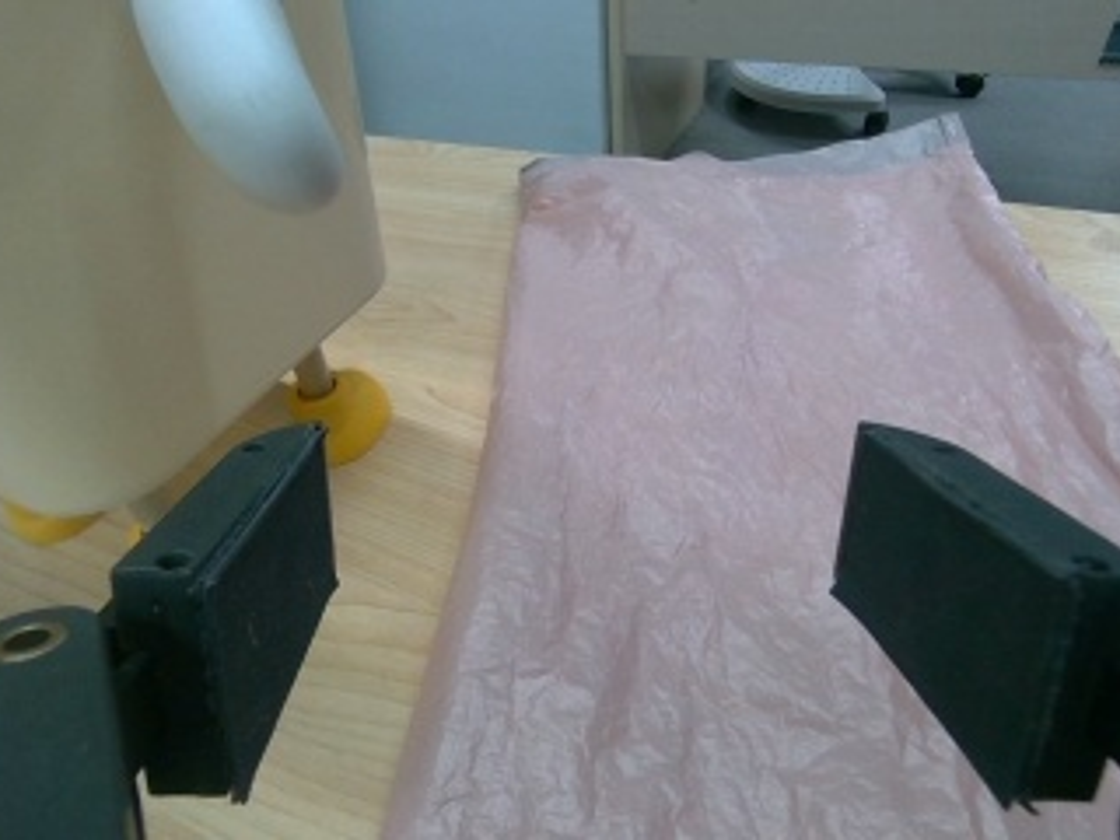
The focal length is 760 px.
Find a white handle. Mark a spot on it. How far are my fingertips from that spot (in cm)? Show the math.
Where the fingertips would meet: at (579, 464), depth ~ 11.2 cm
White handle: at (218, 43), depth ~ 11.2 cm
Forward = object depth - fingertip depth = 11.2 - 11.2 = 0.0 cm
Right of the fingertips ~ -5.3 cm
Down from the fingertips ~ -6.2 cm
Distance = sqrt(forward**2 + right**2 + down**2) = sqrt(0.0**2 + (-5.3)**2 + (-6.2)**2) = 8.2 cm
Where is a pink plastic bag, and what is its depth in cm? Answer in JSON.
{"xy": [775, 299], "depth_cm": 33.9}
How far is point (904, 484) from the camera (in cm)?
8.5
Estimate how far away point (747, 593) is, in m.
0.240
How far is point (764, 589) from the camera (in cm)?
24.0
